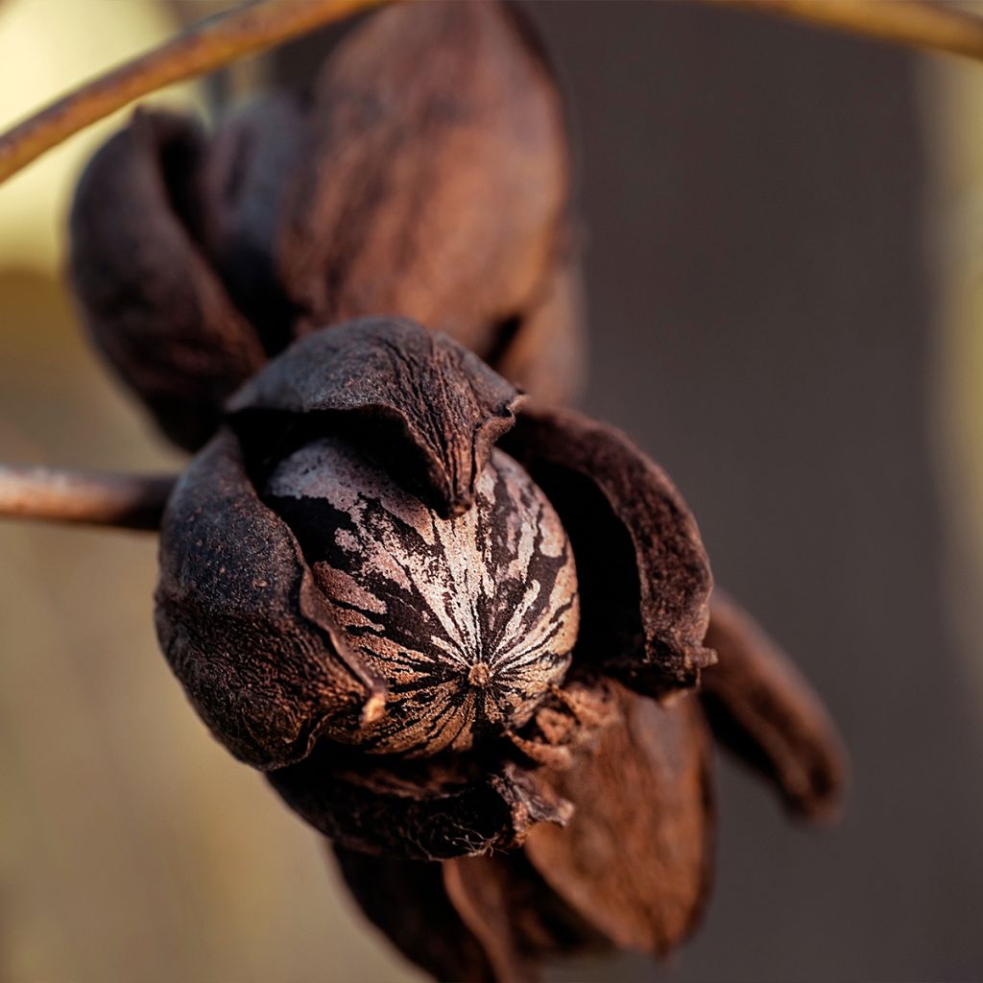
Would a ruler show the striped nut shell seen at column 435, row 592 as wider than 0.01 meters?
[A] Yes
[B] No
[A]
